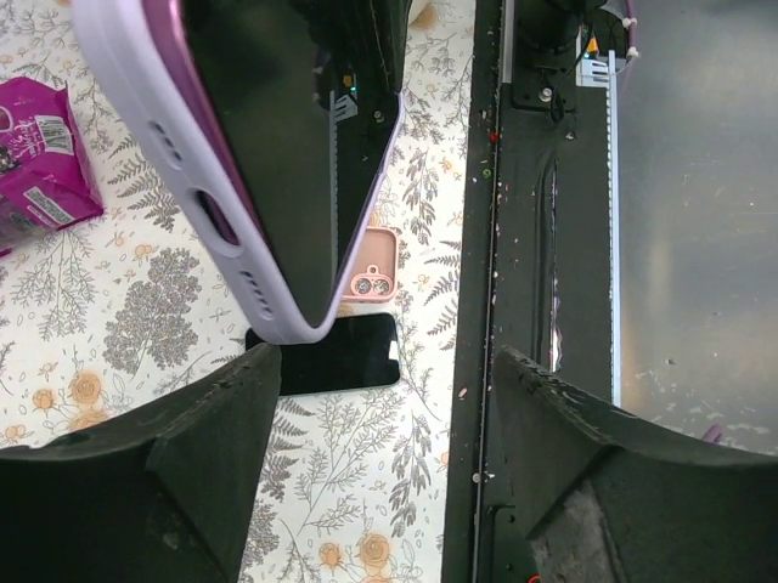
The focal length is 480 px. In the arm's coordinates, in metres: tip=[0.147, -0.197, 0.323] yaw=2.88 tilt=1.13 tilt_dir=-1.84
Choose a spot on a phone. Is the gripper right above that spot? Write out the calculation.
Phone: pixel (269, 135)
Going straight down, the gripper lands at: (383, 401)
Error right in the picture ~ -0.022 m
Error up in the picture ~ 0.030 m
Picture right, in the arm's axes = (cos(yaw), sin(yaw)) = (cos(2.88), sin(2.88)) = (-0.966, 0.259)
Picture up, in the arm's axes = (-sin(yaw), cos(yaw)) = (-0.259, -0.966)
Move = error right * picture right + error up * picture up = -0.022 * (-0.966, 0.259) + 0.030 * (-0.259, -0.966) = (0.013, -0.035) m
Goal = tip + move = (0.147, -0.197) + (0.013, -0.035) = (0.160, -0.232) m
Distance to move = sqrt(0.013**2 + (-0.035)**2) = 0.037 m
Lined up (within 0.02 m)? 0.037 >= 0.02, so no
